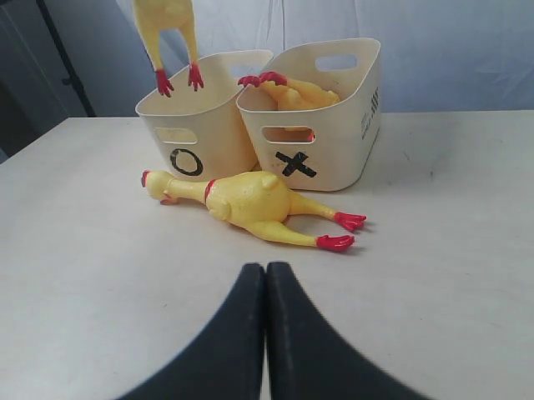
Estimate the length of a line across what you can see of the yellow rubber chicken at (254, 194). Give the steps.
Real span ≈ 8.2 cm
Endpoints: (243, 228), (263, 171)
Span in the image = √((263 - 243)² + (228 - 171)²) = 60 px
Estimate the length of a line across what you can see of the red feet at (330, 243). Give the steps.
Real span ≈ 4.4 cm
Endpoints: (316, 243), (352, 243)
Span in the image = 352 - 316 = 36 px
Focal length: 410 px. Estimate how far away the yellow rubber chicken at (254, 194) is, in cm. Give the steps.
Distance from the camera = focal length · real span / span in the image = 410 · 8.2 / 60 = 56.0 cm
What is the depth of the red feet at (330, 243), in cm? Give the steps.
Distance from the camera = focal length · real span / span in the image = 410 · 4.4 / 36 = 50.1 cm
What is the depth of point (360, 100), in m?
0.55
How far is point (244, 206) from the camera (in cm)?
54.8
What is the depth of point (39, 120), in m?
1.96
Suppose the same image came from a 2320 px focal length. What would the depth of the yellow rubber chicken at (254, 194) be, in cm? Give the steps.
Distance from the camera = focal length · real span / span in the image = 2320 · 8.2 / 60 = 317.1 cm
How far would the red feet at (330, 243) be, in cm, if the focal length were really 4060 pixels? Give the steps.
Distance from the camera = focal length · real span / span in the image = 4060 · 4.4 / 36 = 496.2 cm
